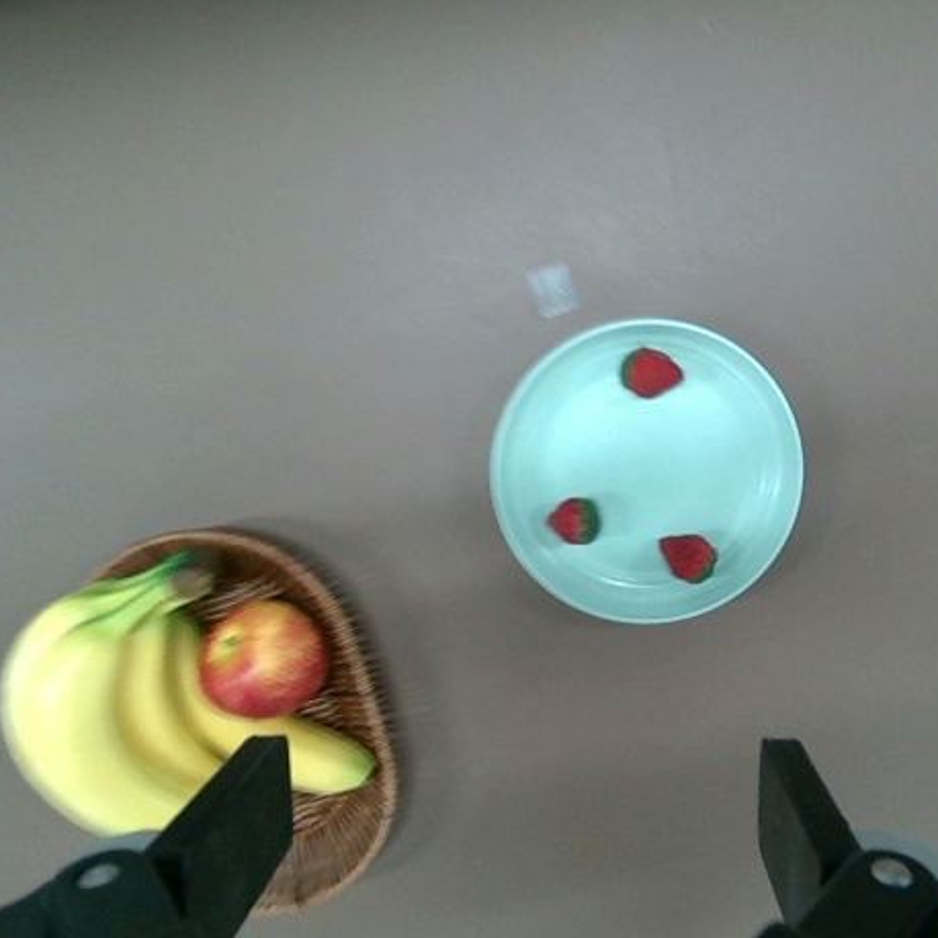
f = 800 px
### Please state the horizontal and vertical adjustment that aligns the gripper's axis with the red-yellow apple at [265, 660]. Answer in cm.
18.4 cm left, then 9.3 cm down

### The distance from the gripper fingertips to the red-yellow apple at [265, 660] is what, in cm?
37.9 cm

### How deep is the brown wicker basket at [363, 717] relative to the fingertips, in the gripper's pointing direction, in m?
0.368 m

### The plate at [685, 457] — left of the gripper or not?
no

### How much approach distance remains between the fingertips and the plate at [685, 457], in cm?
36.3 cm

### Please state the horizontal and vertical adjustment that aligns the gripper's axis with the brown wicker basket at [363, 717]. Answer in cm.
13.8 cm left, then 15.1 cm down

